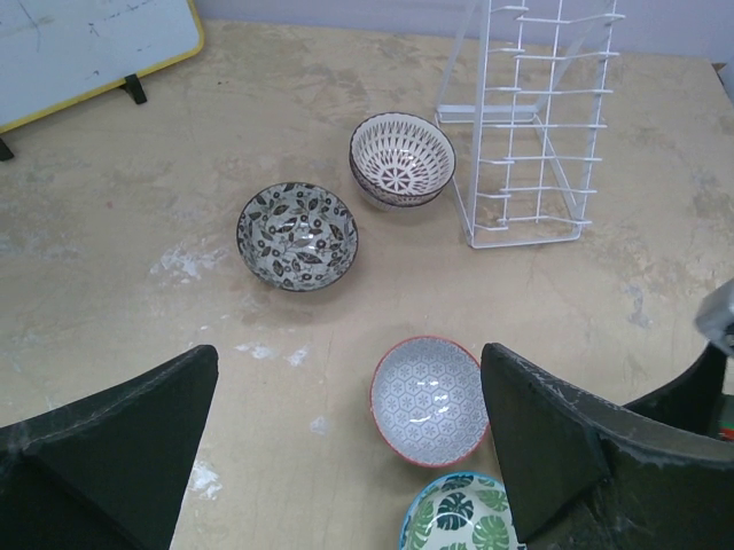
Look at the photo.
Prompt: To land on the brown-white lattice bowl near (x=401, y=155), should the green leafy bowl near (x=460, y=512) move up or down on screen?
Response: Up

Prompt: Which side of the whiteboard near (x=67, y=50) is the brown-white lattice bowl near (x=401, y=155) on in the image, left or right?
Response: Right

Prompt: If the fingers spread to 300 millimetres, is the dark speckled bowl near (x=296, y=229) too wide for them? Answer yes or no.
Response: No

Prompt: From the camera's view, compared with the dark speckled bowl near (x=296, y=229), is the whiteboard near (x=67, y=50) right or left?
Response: Left

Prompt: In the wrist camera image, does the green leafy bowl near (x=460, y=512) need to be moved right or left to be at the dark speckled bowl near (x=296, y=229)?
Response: Left

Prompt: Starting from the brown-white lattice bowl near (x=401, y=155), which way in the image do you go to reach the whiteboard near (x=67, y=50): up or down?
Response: Up

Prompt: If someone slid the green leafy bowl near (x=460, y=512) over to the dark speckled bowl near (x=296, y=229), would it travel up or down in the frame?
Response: Up

